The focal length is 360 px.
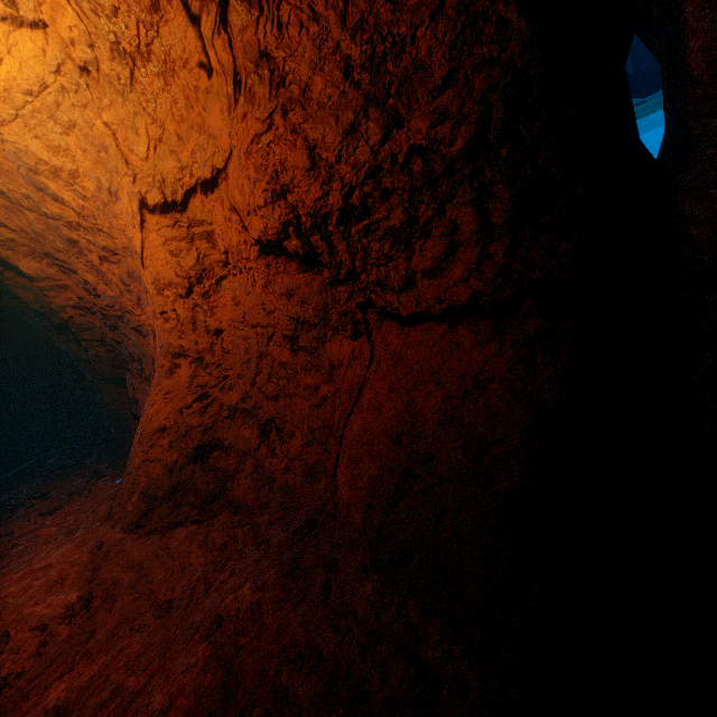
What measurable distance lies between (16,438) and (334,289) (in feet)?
24.7

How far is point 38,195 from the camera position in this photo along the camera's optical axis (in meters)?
3.87

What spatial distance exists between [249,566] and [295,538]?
1.05 ft

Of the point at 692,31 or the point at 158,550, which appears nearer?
the point at 692,31

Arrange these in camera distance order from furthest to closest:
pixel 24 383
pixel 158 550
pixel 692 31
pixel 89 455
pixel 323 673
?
1. pixel 24 383
2. pixel 89 455
3. pixel 158 550
4. pixel 692 31
5. pixel 323 673

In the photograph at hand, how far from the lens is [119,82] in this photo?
110 inches

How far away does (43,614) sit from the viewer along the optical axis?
7.41 ft

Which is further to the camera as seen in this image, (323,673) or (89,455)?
(89,455)

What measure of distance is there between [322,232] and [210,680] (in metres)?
1.97

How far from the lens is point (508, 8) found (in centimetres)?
136

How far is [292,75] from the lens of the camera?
70.0 inches

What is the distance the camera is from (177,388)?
10.3 ft

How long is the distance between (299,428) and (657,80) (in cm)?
1956

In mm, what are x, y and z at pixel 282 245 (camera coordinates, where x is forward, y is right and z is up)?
(2088, -440, 656)

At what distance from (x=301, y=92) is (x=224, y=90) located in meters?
0.75

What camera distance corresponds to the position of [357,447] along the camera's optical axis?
1.84 m

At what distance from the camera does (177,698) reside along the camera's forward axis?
1.32 meters

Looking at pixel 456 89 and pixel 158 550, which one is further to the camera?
pixel 158 550

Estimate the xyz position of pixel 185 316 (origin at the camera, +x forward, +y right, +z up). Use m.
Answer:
(3.07, -1.48, 0.36)

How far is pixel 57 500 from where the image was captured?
14.0 ft

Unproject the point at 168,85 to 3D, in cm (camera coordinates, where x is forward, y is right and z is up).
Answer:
(254, -135, 194)

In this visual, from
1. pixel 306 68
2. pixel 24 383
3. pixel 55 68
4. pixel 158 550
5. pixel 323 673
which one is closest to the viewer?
pixel 323 673

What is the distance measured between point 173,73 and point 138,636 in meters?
3.52
